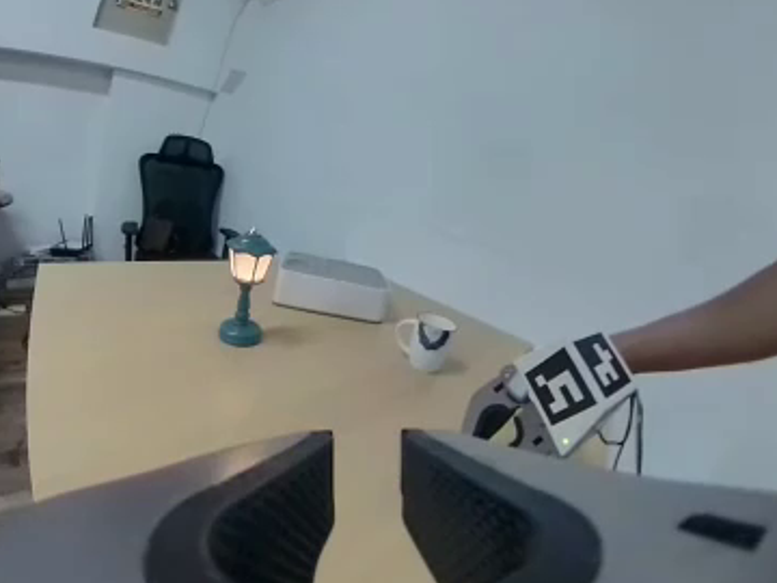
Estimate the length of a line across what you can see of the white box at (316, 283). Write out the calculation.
Real size ≈ 24.5 cm
Endpoints: (279, 276), (387, 298)
Apparent size = √((387 − 279)² + (298 − 276)²) = 110 px
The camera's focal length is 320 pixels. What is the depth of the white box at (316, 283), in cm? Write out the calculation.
Distance = focal length × real size ÷ apparent size = 320 × 24.5 ÷ 110 = 71.3 cm
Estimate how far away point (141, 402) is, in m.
0.330
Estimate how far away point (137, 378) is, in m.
0.367
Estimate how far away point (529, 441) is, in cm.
27.0
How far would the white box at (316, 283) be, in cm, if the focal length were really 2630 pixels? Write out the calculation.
Distance = focal length × real size ÷ apparent size = 2630 × 24.5 ÷ 110 = 585.8 cm
